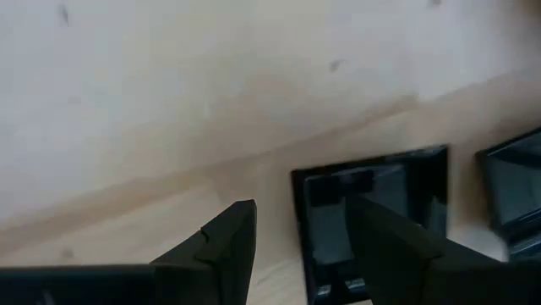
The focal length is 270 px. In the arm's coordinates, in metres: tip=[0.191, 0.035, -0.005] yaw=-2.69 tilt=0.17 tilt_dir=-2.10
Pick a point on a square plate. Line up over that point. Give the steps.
Square plate: at (328, 229)
Spot straight below the gripper: (294, 197)
Gap right in the picture: about 0.016 m
Gap up in the picture: about -0.015 m
Picture right, in the arm's axes = (cos(yaw), sin(yaw)) = (cos(-2.69), sin(-2.69)) = (-0.900, -0.436)
Picture up, in the arm's axes = (-sin(yaw), cos(yaw)) = (0.436, -0.900)
Move = gap right * picture right + gap up * picture up = 0.016 * (-0.900, -0.436) + (-0.015) * (0.436, -0.900) = (-0.021, 0.007) m
New position = tip + move = (0.191, 0.035) + (-0.021, 0.007) = (0.170, 0.042) m
Length of the move = sqrt((-0.021)^2 + 0.007^2) = 0.022 m
Lined up to begin with (within 0.02 m)? 0.022 >= 0.02, so no
